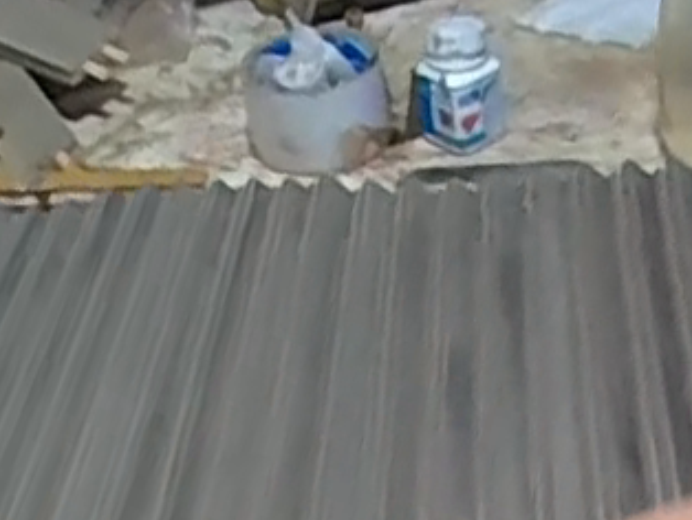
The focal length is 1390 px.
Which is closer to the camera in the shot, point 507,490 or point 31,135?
point 507,490

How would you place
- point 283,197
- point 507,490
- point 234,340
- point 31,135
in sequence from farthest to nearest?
1. point 31,135
2. point 283,197
3. point 234,340
4. point 507,490

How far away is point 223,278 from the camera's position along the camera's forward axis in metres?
0.617

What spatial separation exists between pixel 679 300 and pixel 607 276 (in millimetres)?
34

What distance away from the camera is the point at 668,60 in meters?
0.752

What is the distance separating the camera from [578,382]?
55.5 centimetres

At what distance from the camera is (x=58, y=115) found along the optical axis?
0.916 meters

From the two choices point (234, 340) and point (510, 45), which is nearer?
point (234, 340)

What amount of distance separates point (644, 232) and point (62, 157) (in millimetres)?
410

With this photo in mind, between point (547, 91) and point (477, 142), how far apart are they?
2.78 inches

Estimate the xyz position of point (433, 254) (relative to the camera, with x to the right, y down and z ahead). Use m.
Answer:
(0.040, -0.003, 0.637)

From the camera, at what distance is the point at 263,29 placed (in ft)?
3.333

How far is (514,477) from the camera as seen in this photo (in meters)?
0.523

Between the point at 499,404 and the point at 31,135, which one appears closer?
the point at 499,404

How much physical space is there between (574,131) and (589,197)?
185mm

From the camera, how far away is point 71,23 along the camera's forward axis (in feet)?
3.005

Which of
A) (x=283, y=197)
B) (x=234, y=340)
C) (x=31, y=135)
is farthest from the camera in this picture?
(x=31, y=135)

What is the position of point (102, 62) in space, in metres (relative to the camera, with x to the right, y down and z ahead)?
(-0.159, -0.129, 0.918)

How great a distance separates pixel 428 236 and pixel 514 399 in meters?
0.124

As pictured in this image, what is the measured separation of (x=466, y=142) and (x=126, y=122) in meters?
0.251

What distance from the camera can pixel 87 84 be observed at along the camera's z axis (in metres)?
0.925

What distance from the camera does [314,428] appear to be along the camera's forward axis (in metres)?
0.551

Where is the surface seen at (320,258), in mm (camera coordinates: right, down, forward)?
(-12, 0, 642)
